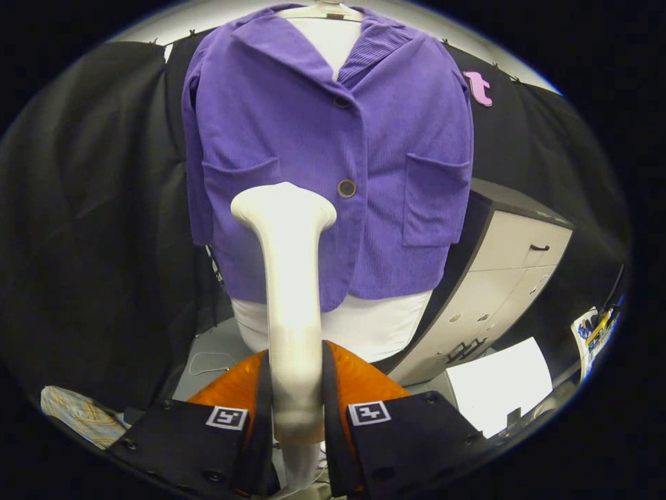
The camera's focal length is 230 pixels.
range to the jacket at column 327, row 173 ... 25.8 centimetres
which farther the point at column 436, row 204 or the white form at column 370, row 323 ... the white form at column 370, row 323
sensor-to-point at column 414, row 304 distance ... 37.9 centimetres
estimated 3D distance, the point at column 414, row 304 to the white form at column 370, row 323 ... 8.8 centimetres
